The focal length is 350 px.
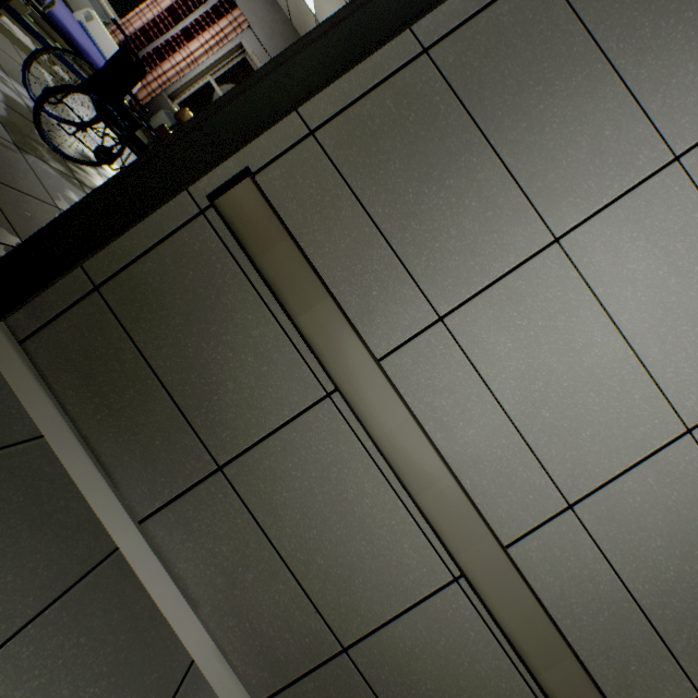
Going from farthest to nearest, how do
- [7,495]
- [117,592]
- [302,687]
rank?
[302,687]
[117,592]
[7,495]

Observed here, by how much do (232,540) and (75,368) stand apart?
2.87 ft

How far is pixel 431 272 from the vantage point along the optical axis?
125 cm

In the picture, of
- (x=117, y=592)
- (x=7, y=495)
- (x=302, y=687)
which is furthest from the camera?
(x=302, y=687)

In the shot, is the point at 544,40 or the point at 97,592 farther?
the point at 544,40

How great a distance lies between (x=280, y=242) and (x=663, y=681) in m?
2.07

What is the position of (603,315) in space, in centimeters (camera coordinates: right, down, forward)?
(90, -12, 123)

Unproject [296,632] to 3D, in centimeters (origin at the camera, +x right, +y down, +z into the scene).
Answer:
(-20, 105, 130)

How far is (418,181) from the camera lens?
125cm

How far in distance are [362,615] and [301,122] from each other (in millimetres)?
1813

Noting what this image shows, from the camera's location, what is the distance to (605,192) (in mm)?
1220

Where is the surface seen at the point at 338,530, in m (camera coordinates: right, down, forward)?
(-0.04, 0.67, 1.28)

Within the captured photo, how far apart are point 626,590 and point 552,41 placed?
195cm

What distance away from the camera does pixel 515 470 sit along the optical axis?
4.11ft

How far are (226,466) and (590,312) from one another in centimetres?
143

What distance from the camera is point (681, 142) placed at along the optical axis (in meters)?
1.21

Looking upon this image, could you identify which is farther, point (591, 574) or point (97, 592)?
point (591, 574)

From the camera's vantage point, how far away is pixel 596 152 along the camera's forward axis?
1218mm

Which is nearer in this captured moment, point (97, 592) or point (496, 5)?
point (97, 592)

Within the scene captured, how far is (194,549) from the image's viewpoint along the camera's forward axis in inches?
51.6

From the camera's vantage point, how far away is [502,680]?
4.17 feet

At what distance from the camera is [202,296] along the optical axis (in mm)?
1288

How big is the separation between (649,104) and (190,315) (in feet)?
5.85
